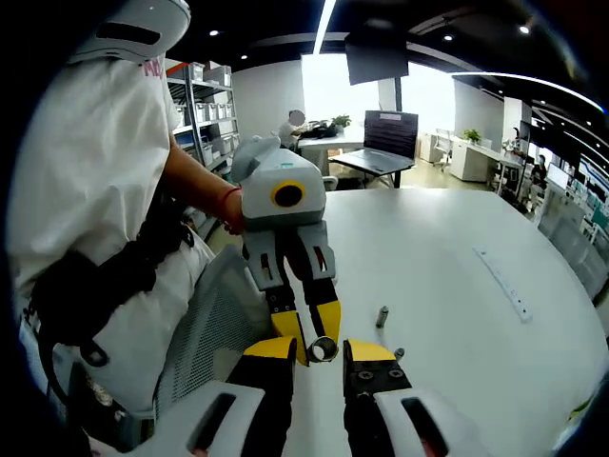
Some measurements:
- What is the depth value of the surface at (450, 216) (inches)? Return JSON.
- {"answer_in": 24.6}
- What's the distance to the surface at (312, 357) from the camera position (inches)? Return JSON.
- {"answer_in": 5.4}
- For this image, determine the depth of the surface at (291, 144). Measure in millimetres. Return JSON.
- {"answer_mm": 2792}
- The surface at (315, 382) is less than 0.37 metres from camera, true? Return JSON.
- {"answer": true}
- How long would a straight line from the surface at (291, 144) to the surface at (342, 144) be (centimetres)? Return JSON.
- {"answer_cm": 113.1}
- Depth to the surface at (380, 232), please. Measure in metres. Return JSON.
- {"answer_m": 0.573}
